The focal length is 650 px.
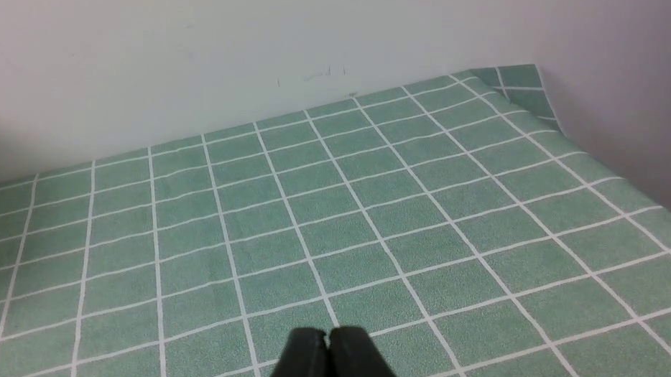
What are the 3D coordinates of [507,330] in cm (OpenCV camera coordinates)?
(8.9, 7.4, 33.9)

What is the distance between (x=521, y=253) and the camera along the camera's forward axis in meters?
0.391

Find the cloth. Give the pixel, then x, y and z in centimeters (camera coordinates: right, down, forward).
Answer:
(516, 81), at (17.0, -10.1, 62.7)

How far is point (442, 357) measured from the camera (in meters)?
0.328

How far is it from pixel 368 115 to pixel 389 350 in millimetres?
284

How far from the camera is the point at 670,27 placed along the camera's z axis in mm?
674

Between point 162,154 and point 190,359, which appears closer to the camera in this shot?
point 190,359

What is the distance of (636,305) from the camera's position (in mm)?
346

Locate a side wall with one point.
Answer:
(659, 81)

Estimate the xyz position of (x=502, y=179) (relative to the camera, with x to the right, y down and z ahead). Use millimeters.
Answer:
(116, -6, 462)

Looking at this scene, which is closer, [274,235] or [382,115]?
[274,235]

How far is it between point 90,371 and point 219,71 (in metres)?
0.298

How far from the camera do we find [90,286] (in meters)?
0.411

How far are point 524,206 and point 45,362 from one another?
306mm

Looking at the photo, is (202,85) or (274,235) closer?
(274,235)

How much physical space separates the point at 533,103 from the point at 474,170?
0.558ft

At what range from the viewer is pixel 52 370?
34.9 cm

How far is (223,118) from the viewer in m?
0.587

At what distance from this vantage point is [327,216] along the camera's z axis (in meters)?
0.448
